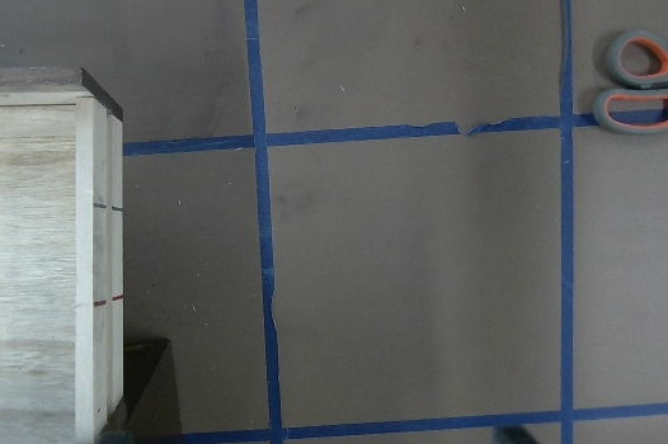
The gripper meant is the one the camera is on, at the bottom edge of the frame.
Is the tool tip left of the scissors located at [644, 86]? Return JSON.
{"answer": true}
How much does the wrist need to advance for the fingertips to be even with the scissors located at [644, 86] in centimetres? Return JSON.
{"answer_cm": 30.3}
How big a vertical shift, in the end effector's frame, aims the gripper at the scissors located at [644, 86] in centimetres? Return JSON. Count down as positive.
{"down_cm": -13.4}
